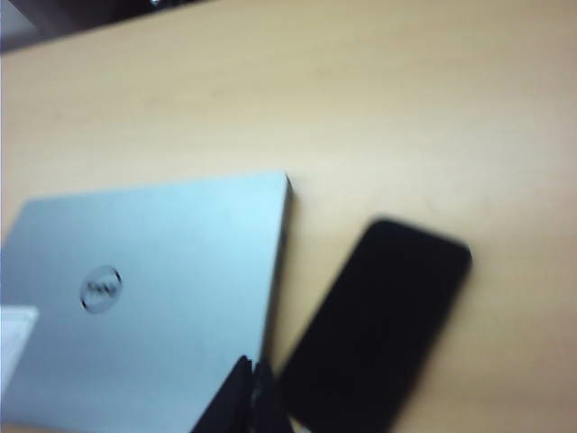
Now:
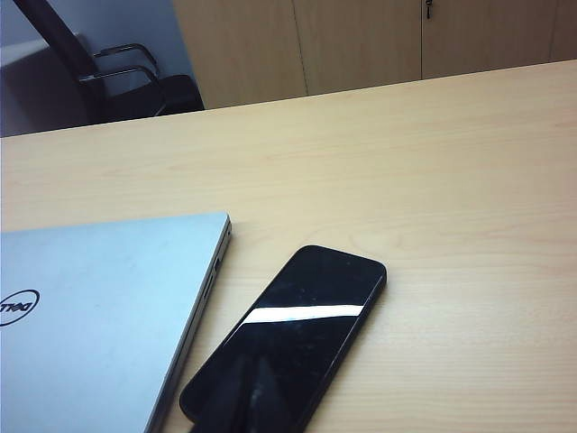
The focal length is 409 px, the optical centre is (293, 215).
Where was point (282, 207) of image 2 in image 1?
[344, 152]
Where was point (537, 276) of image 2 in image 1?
out of view
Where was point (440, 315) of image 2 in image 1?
[532, 312]
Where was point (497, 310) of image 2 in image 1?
out of view
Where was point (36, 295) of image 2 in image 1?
[117, 276]
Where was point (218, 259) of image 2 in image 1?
[283, 232]
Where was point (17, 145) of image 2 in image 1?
[47, 59]
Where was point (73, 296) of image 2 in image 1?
[151, 279]
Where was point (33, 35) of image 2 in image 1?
out of view
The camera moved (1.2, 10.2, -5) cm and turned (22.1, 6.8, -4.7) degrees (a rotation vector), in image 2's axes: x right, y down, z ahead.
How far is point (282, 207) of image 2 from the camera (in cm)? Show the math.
Same point in image 1: (344, 152)
Lens distortion: small
With the camera's turn undone = (344, 152) rotated by (-22.1, -6.8, 4.7) degrees = (294, 314)
Shift in y = 314 − 207 = 107 px
Pixels from centre = 314 − 215 = 99 px
Depth = (focal length × move down − pixels from centre × move ahead) / shift = (409 × 10.2 − 99 × (-5)) / 107 = (4171.8 − (-495)) / 107 = 4666.8 / 107 = 43.6 cm
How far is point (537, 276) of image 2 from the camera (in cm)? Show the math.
Same point in image 1: out of view, so can't triangulate
Depth ≈ 29.8 cm
